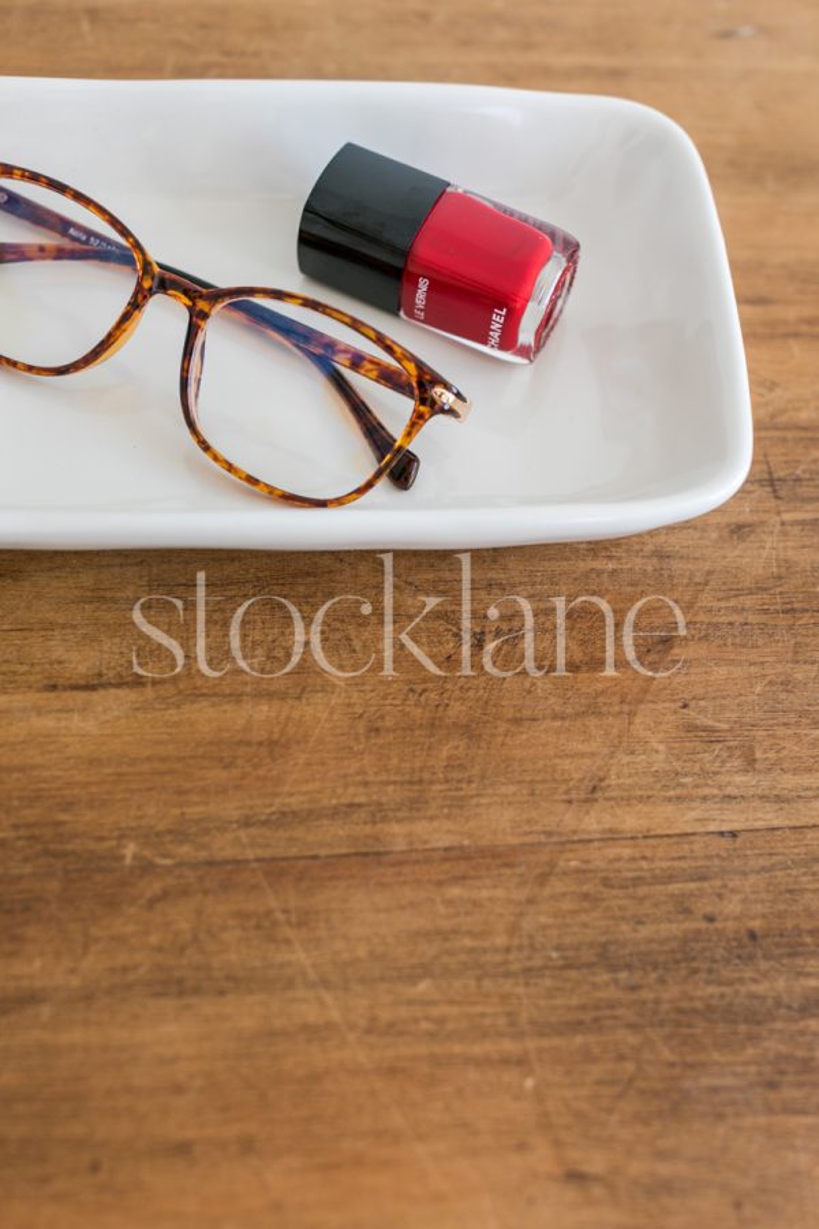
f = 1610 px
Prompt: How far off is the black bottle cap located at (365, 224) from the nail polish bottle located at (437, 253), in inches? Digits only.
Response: 0.7

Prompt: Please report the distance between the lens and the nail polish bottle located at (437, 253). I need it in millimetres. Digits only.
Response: 375

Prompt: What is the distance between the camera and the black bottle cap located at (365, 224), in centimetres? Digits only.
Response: 37.9

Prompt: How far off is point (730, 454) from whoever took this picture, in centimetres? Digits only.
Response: 36.3

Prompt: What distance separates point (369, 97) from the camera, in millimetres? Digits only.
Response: 399

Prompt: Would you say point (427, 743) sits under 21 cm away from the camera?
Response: No

